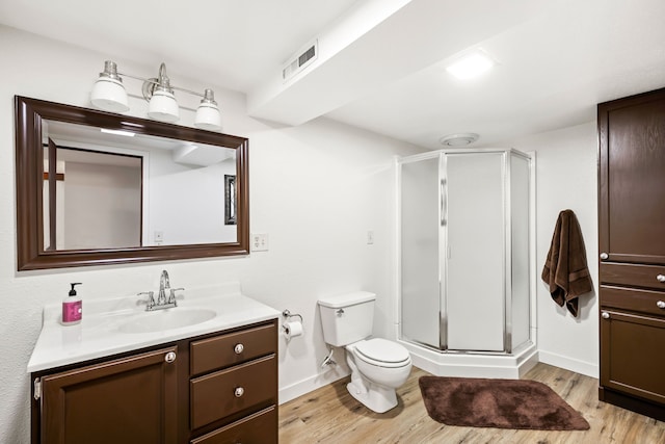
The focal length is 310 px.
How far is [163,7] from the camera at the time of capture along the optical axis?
1.29 metres

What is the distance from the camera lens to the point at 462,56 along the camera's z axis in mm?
1650

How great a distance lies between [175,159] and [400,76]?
1336mm

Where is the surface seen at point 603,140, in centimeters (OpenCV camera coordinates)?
(192, -58, 224)

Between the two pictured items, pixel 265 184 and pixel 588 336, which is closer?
pixel 265 184

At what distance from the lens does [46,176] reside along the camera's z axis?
4.83 ft

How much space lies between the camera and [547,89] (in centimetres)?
201

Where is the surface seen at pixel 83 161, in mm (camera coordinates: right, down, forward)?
(-1247, -302, 1577)

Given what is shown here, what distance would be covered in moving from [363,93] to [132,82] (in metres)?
1.24

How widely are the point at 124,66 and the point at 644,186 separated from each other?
322cm

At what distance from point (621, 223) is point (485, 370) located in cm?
148

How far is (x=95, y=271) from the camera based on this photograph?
158 centimetres

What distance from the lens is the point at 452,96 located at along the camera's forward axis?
2.13 meters

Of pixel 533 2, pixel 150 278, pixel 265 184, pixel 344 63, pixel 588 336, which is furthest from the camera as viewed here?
pixel 588 336

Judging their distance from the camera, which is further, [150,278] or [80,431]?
[150,278]

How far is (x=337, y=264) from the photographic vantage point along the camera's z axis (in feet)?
8.51

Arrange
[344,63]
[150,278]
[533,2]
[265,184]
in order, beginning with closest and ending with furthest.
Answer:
[533,2] → [344,63] → [150,278] → [265,184]

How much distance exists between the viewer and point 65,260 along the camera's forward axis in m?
1.50

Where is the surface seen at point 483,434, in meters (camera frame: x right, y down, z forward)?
(0.92, 1.29, 1.92)

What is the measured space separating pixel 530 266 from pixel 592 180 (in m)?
0.90

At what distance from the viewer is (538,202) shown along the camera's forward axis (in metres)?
2.96

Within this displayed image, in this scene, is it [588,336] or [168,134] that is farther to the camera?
[588,336]

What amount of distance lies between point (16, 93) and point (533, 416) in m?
3.38
